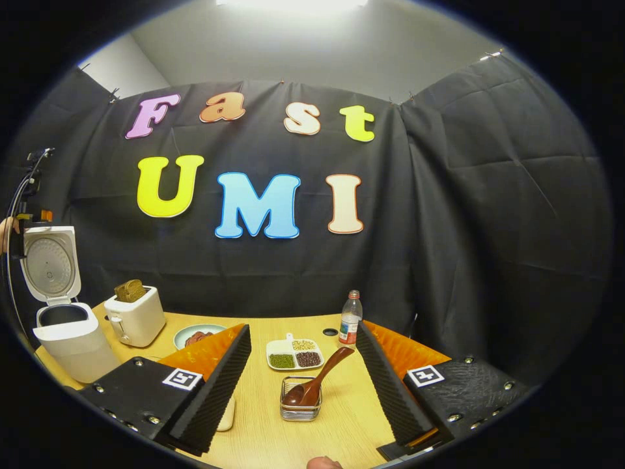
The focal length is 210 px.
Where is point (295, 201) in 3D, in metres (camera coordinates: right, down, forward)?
(-0.076, -0.166, 0.916)

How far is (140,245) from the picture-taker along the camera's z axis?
0.708m

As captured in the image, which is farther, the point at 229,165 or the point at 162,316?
the point at 229,165

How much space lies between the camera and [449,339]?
2.012ft

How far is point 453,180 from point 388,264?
0.538 metres

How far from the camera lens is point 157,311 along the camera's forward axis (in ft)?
1.670

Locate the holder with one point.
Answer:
(300,414)

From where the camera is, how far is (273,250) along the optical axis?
0.883 m

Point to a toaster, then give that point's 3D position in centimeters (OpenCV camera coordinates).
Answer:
(136, 317), at (-48.2, 26.0, 37.2)

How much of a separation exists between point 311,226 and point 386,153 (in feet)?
2.083

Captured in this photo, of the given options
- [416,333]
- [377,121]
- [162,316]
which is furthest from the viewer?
[377,121]

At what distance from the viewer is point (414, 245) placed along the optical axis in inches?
35.08

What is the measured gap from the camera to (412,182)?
95.0cm

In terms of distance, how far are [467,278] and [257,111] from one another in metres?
1.312

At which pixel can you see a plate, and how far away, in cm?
(182,338), 48.1 cm

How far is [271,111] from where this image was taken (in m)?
0.907

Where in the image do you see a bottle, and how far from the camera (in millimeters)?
[350,319], 529 millimeters

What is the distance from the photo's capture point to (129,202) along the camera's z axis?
68.7 centimetres

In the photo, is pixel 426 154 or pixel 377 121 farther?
pixel 377 121

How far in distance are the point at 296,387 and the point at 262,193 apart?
815mm

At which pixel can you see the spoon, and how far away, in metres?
[313,386], 0.281 metres

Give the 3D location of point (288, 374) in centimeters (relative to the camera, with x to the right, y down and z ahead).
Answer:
(-5.5, 39.8, 40.8)
